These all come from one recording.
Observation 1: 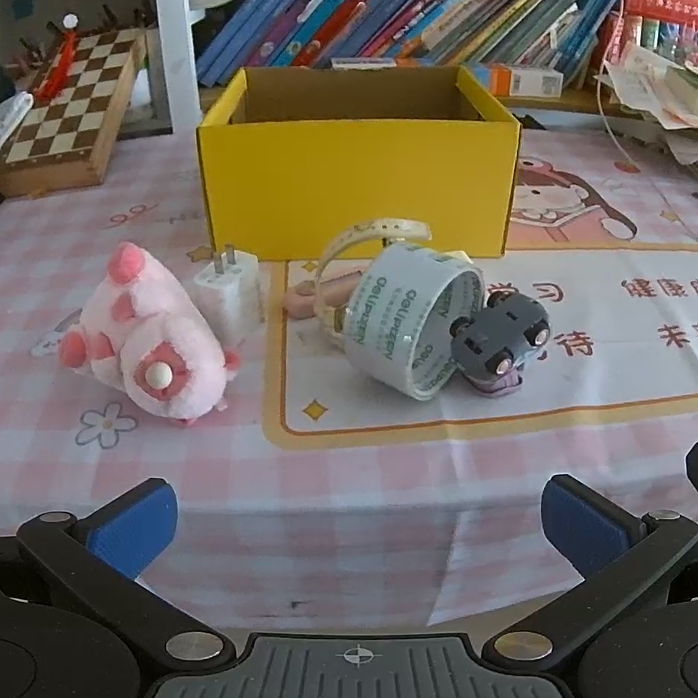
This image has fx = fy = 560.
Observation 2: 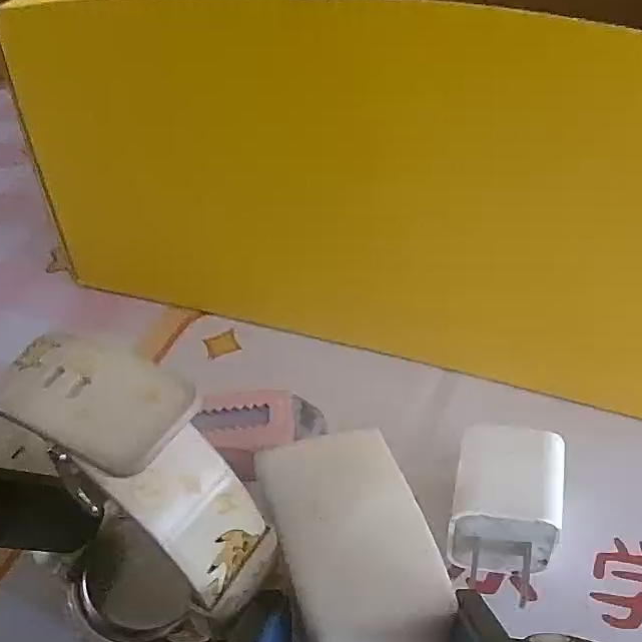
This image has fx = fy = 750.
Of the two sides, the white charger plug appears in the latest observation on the right.
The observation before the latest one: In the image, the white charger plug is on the left.
